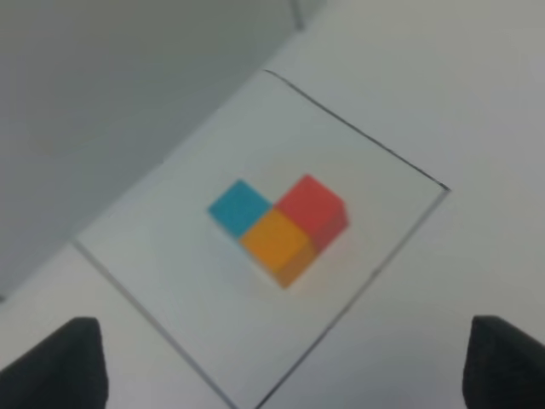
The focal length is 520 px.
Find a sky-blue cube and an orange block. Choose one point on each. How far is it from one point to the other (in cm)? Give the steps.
Sky-blue cube: pixel (241, 204), depth ≈ 43.1 cm
Orange block: pixel (277, 243), depth ≈ 40.3 cm
Difference across the image ≈ 4.2 cm
Depth difference = 43.1 − 40.3 = 2.8 cm
Distance = √(difference across the image² + depth difference²) = √(4.2² + 2.8²) = 5.0 cm
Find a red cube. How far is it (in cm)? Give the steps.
Pixel: (311, 204)
Opposite edges: (292, 188), (338, 234)
Apparent size = √((338 − 292)² + (234 − 188)²) = 65 px
Physical size ≈ 5.4 cm
Distance from the camera = focal length × physical size ÷ apparent size = 520 × 5.4 ÷ 65 = 43.2 cm
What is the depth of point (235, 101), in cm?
53.4
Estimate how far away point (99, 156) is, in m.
0.467
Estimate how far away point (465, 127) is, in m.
0.464
